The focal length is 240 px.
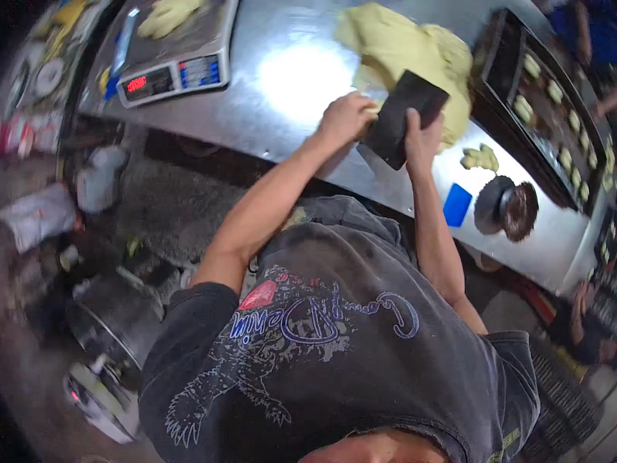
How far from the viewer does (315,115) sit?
1.711ft

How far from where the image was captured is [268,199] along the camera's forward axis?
1.096 ft

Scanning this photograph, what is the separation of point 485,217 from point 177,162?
160.0cm

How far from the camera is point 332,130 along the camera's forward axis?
36.7 centimetres

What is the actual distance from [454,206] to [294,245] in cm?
52.3

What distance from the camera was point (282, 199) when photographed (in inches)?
13.79

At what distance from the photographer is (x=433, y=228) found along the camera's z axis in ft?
1.231

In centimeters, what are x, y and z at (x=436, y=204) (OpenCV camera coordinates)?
(22.3, -4.9, 37.2)

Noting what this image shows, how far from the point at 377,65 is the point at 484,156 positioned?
405 mm

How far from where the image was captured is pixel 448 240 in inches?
14.49

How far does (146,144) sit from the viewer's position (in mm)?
1229

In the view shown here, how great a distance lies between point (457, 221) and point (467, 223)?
0.152ft

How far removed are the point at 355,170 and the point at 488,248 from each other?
21.81 inches

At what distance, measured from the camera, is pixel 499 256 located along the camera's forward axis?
66.3 centimetres

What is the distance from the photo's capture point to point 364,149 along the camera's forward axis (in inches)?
21.50

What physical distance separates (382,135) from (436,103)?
136 mm

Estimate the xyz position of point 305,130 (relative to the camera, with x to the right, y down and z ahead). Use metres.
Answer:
(-0.011, -0.245, 0.539)

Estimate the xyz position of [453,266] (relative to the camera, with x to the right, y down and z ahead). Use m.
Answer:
(0.245, 0.060, 0.346)
